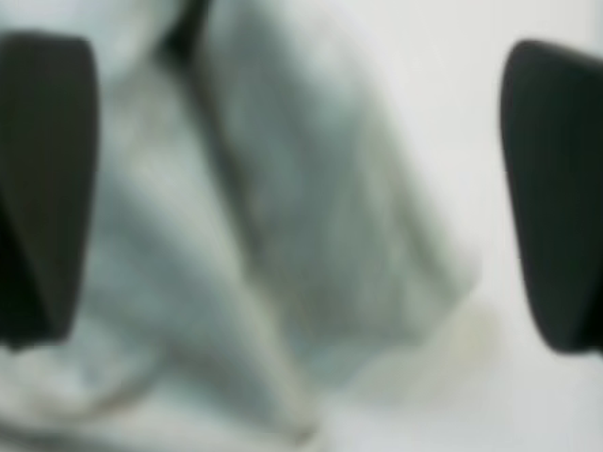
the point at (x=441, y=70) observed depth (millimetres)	312
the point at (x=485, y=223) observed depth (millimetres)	310
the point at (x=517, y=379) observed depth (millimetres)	308
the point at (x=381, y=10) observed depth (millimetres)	306
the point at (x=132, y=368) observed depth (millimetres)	251
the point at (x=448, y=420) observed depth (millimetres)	295
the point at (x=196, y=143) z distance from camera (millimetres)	248
